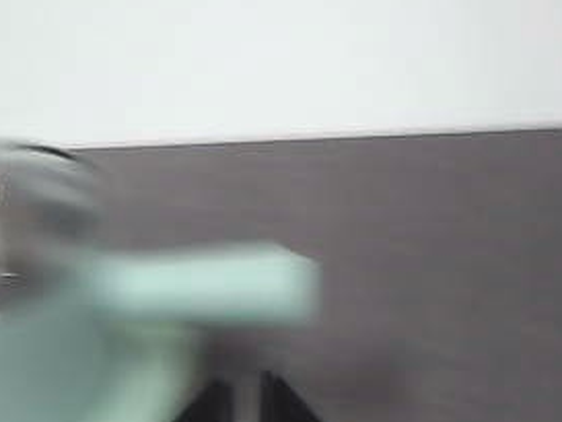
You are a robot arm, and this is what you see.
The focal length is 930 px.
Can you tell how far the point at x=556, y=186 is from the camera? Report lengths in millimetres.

662 mm

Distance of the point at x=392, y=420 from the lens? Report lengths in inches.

18.3 in

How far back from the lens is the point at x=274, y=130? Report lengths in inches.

31.3 in

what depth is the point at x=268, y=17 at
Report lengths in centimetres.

75.3 cm

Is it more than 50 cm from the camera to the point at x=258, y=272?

nope

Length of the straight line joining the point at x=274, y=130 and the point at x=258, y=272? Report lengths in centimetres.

43.6 cm

